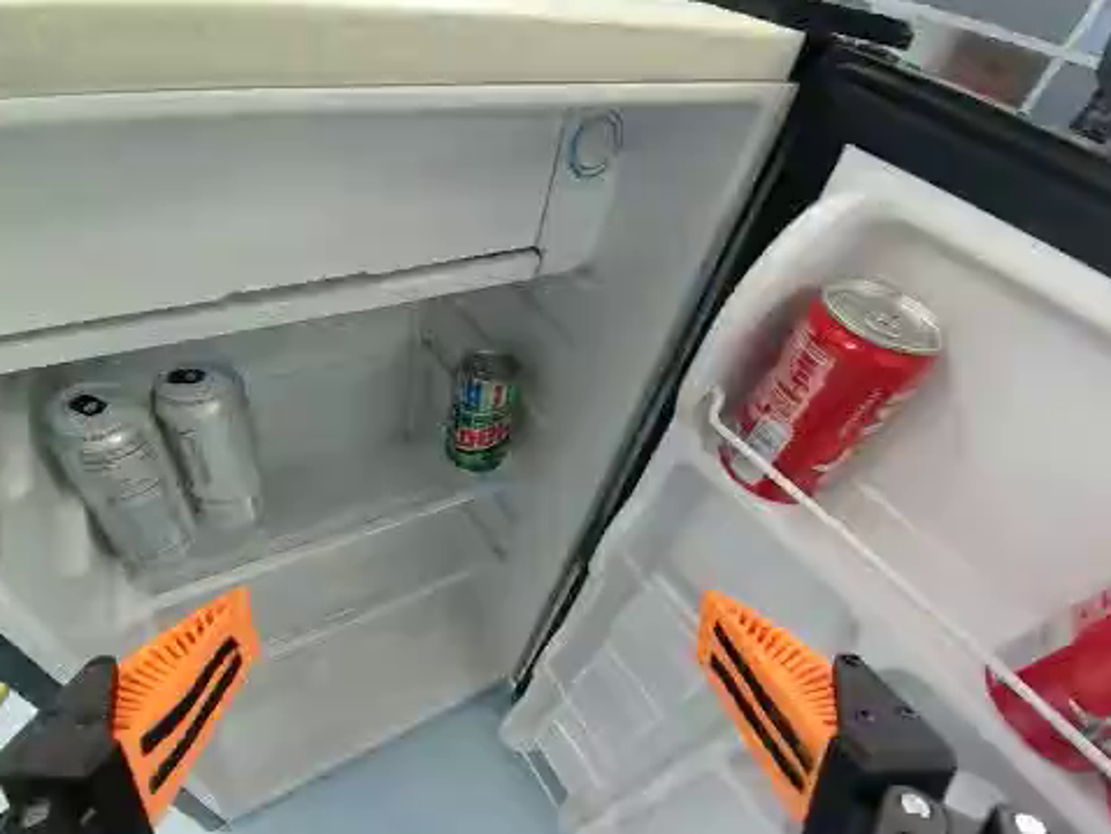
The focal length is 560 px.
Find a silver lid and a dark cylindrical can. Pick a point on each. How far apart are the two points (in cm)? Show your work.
Silver lid: at (877, 310), depth ≈ 24.3 cm
Dark cylindrical can: at (856, 356), depth ≈ 23.5 cm
Gap across the image ≈ 2.7 cm
Depth gap = 24.3 - 23.5 = 0.8 cm
Total distance = √(gap across the image² + depth gap²) = √(2.7² + 0.8²) = 2.8 cm
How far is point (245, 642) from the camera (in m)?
0.17
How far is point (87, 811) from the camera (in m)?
0.10
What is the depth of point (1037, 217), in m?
0.21
